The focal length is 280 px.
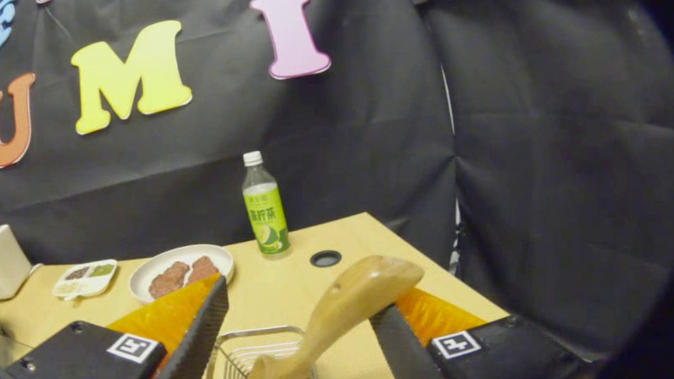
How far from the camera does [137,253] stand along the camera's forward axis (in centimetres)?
56.3

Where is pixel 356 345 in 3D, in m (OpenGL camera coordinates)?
(0.032, -0.208, -0.270)

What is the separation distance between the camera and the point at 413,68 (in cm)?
73.5

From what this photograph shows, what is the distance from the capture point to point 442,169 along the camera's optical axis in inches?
33.75

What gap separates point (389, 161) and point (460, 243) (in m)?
0.49

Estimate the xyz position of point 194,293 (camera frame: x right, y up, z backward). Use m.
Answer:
(-0.068, -0.061, -0.113)

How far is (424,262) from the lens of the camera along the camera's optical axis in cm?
40.2

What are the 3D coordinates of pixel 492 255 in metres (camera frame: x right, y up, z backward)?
(0.555, -0.266, -0.813)

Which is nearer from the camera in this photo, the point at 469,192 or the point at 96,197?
the point at 96,197

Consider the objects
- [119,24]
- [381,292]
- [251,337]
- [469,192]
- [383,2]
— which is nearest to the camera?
[381,292]

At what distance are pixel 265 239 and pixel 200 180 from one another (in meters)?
0.28

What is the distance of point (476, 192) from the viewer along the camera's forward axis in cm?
82.0

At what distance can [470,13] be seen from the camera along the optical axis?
540 mm

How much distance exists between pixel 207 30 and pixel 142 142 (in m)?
0.38

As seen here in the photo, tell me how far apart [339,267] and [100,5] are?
1001 millimetres

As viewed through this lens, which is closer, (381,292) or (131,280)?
(381,292)

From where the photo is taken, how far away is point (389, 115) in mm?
748

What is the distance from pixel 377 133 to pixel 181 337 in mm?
736

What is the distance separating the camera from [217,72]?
56.1 cm

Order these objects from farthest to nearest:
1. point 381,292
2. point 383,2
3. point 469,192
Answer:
point 469,192 → point 383,2 → point 381,292

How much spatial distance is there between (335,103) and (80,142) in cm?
70.5

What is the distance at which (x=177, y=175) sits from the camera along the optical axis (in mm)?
573
